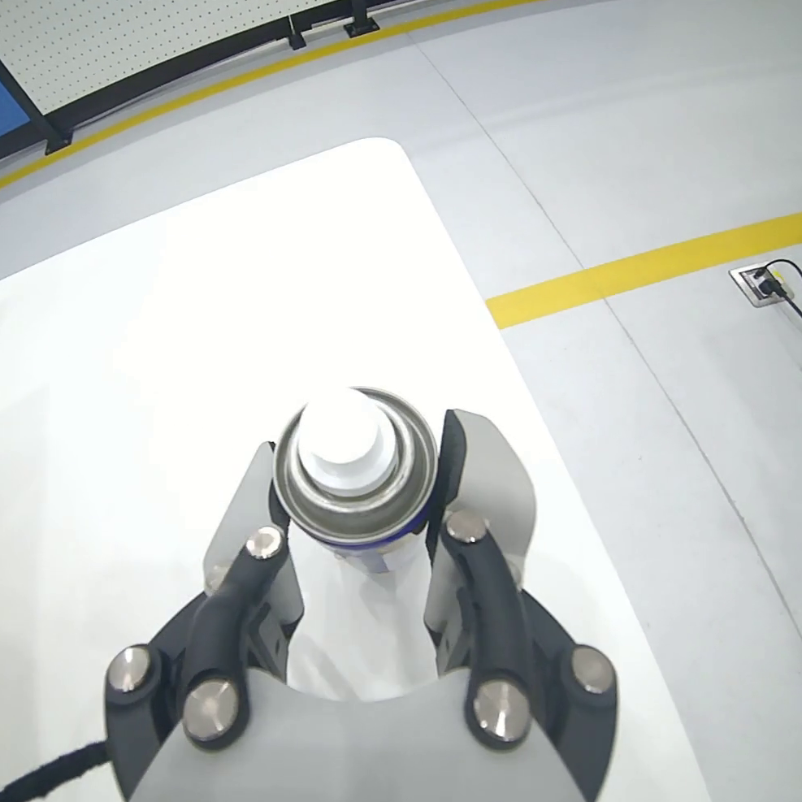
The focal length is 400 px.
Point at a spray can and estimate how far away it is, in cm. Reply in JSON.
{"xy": [353, 468], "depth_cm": 8.7}
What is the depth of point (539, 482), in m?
0.190
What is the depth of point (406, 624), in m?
0.183
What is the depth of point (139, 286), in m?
0.280
